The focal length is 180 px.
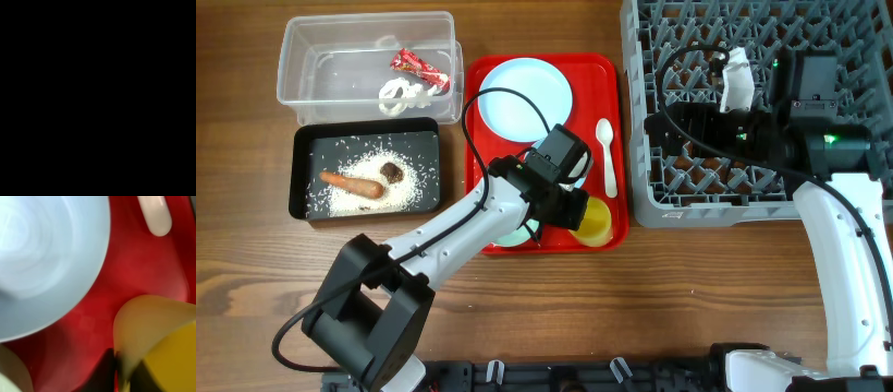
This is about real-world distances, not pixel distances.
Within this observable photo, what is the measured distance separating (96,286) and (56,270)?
0.032 meters

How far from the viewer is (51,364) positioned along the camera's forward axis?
150mm

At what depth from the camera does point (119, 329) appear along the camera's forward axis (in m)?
0.129

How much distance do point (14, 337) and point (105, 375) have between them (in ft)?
0.190

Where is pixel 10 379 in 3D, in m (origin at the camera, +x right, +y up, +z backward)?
(-0.048, -0.048, -0.105)

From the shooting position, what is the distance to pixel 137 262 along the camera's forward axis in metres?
0.146

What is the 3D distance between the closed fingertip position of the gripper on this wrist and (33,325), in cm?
5.2

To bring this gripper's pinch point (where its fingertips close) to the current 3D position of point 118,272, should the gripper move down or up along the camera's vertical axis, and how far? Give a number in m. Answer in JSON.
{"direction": "up", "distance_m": 0.052}

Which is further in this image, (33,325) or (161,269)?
(161,269)

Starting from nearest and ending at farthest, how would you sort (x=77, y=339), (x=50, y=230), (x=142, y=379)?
(x=142, y=379) → (x=50, y=230) → (x=77, y=339)

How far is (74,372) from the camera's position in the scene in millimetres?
155

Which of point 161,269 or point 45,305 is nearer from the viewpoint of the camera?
point 45,305

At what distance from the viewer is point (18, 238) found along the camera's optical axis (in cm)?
12.7

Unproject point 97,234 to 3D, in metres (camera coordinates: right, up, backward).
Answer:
(0.000, 0.034, -0.102)

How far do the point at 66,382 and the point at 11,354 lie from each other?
5.2cm

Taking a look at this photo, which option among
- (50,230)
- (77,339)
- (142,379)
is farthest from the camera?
(77,339)

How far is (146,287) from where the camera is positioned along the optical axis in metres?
0.151

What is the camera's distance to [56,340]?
14.7cm

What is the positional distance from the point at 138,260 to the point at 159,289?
0.034m

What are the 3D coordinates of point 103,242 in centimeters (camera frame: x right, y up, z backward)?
(0.3, 2.8, -9.5)

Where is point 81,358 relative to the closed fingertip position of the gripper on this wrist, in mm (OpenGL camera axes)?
(-26, -21, -59)

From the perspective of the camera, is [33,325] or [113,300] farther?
[113,300]

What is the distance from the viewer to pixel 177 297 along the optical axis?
0.159 meters

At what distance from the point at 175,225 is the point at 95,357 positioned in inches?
5.21

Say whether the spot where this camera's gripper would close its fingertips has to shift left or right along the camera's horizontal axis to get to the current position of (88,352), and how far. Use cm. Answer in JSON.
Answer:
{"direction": "left", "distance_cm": 2.0}

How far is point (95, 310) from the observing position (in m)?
0.147

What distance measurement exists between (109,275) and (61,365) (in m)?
0.085
